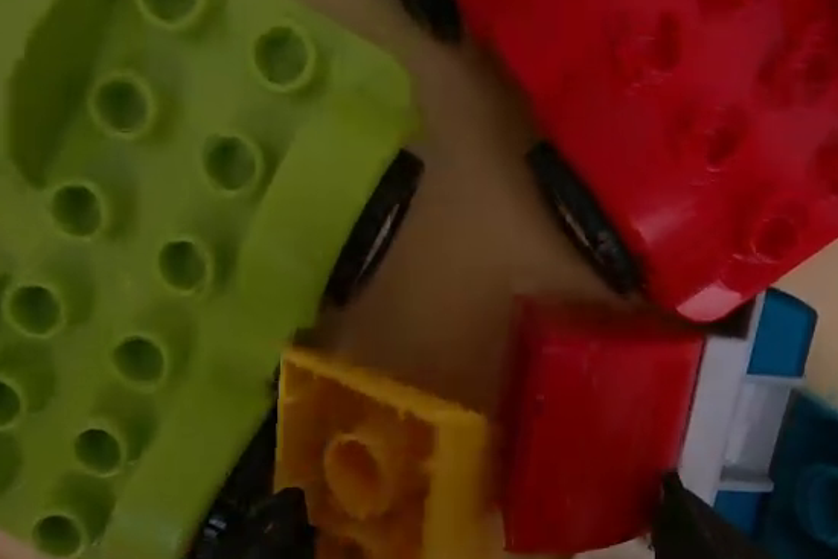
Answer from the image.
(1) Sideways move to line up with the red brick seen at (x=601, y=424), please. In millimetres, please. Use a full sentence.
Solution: To be in line with the red brick seen at (x=601, y=424), the fingertips should slide 18 millimetres to the right.
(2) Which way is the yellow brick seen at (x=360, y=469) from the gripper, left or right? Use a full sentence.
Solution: Relative to the end effector, the yellow brick seen at (x=360, y=469) falls on the left.
